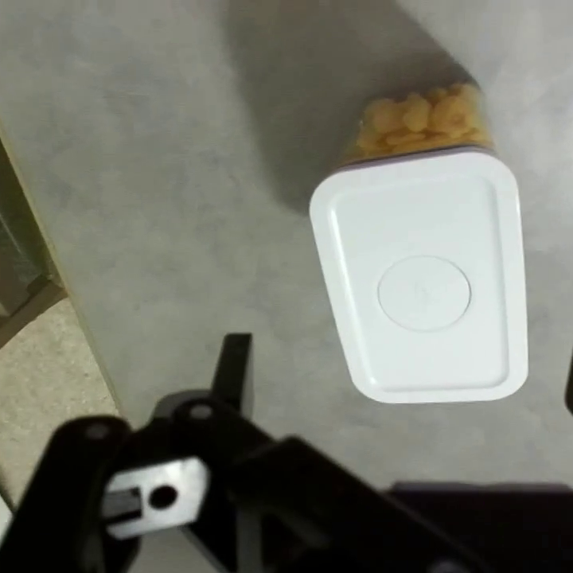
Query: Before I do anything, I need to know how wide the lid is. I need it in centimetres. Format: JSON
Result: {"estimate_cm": 10.7}
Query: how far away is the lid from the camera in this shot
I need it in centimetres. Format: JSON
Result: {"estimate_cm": 34.8}
